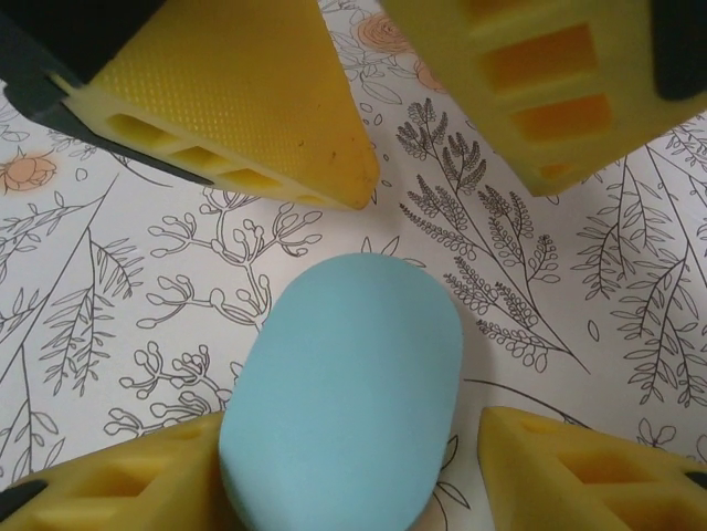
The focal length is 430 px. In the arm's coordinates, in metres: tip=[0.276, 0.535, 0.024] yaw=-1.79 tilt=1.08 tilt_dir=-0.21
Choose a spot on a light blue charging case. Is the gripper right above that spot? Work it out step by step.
Light blue charging case: pixel (344, 399)
Going straight down, the gripper lands at: (362, 429)
Error right in the picture ≈ -0.002 m
Error up in the picture ≈ 0.000 m
Picture right, in the arm's axes = (cos(yaw), sin(yaw)) = (cos(-1.79), sin(-1.79)) = (-0.217, -0.976)
Picture up, in the arm's axes = (-sin(yaw), cos(yaw)) = (0.976, -0.217)
Move = error right · picture right + error up · picture up = -0.002 · (-0.217, -0.976) + 0.000 · (0.976, -0.217) = (0.000, 0.002) m
Target = tip + move = (0.276, 0.535) + (0.000, 0.002) = (0.276, 0.537) m
Distance to move = √(0.000² + 0.002²) = 0.002 m
Lined up (within 0.02 m)? 0.002 < 0.02, so yes
